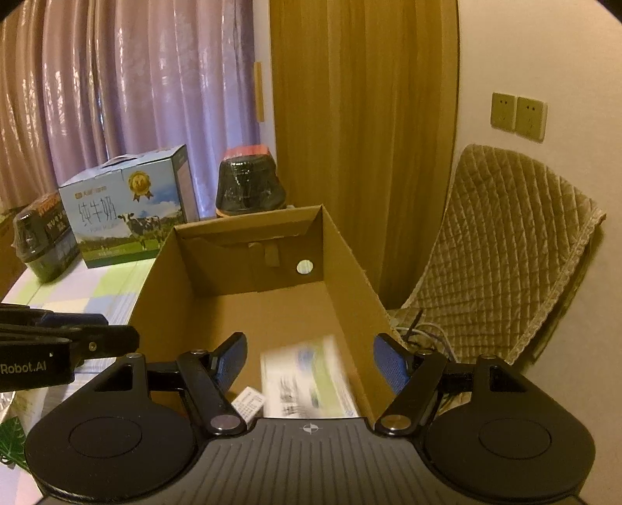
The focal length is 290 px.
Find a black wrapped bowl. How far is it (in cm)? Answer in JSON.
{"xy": [249, 187], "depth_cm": 45.9}
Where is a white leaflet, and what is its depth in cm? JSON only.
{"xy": [249, 404], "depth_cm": 25.0}
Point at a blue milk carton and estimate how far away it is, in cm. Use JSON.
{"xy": [128, 210], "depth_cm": 47.4}
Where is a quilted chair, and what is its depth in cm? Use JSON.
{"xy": [498, 253], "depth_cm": 54.2}
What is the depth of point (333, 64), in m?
0.542
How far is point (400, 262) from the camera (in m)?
0.910
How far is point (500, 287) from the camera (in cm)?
53.6
